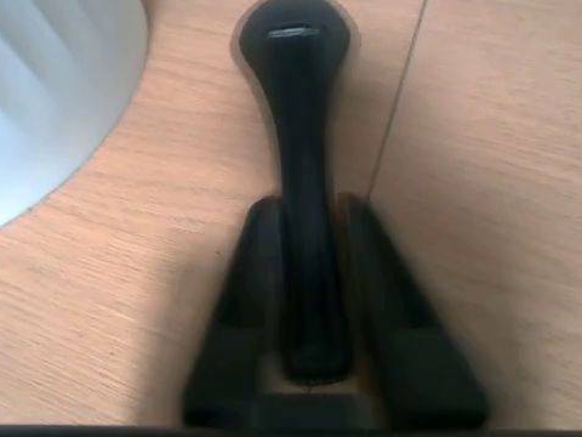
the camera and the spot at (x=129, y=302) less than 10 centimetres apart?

No

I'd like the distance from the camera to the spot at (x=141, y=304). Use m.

0.149 metres

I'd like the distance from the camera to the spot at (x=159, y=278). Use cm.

15.1 centimetres

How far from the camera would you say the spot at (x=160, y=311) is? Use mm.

148 millimetres

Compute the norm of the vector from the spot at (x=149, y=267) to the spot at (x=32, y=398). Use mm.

59 millimetres

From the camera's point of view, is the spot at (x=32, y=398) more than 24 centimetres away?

No

